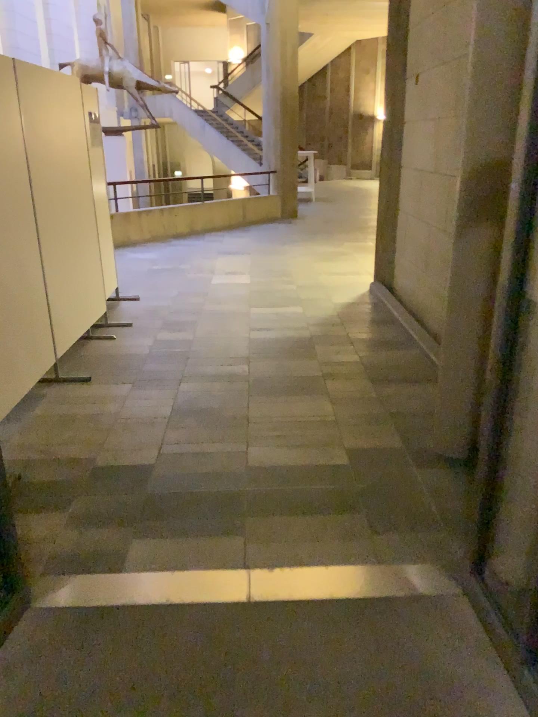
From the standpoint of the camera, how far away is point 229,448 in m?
3.06

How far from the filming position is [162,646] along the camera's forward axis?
6.08 ft

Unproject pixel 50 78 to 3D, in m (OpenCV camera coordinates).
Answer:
(-1.39, -1.74, 3.81)

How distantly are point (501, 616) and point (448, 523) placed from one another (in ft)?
1.65

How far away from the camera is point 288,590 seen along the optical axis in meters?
2.08

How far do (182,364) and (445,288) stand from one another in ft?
6.80

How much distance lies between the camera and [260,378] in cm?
392

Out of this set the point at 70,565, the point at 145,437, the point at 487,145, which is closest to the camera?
the point at 70,565

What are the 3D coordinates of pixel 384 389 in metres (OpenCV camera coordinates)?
(0.72, 0.24, 3.71)

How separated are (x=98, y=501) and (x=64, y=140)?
2656 mm

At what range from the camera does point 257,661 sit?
180 cm

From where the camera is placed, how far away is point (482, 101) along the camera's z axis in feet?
8.03

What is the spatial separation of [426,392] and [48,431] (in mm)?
2220

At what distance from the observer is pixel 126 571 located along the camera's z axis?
2180mm

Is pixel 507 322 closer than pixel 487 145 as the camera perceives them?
Yes

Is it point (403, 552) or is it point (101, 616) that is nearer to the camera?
point (101, 616)

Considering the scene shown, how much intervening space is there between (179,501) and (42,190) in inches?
87.9

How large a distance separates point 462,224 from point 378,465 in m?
1.18

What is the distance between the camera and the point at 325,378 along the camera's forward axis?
12.8 ft

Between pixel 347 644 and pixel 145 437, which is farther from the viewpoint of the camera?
pixel 145 437

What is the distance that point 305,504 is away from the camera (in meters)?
2.57

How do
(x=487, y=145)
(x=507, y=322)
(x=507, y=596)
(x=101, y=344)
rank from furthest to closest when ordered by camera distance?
(x=101, y=344) → (x=487, y=145) → (x=507, y=596) → (x=507, y=322)

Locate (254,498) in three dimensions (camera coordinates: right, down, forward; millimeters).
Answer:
(-57, 652, 2619)
